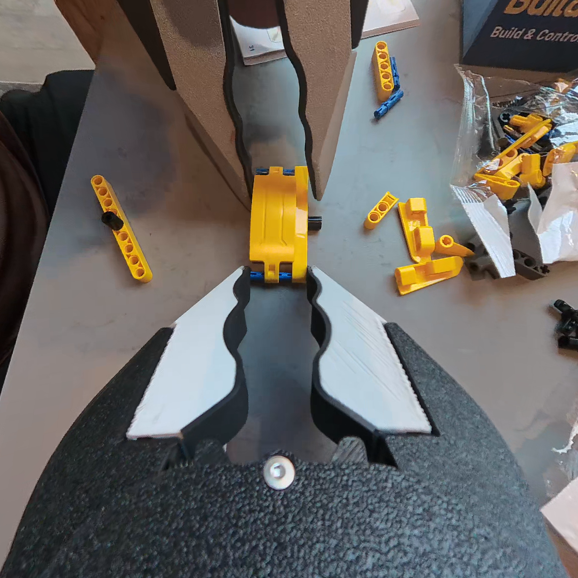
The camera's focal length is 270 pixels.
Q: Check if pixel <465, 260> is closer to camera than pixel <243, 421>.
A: no
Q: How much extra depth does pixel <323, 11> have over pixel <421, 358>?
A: 0.9 inches
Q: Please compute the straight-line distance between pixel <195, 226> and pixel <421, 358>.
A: 5.4 inches
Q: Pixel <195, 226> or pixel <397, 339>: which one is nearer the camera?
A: pixel <397, 339>
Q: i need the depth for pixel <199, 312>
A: 3.9 inches
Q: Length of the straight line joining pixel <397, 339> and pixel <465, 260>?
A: 3.9 inches
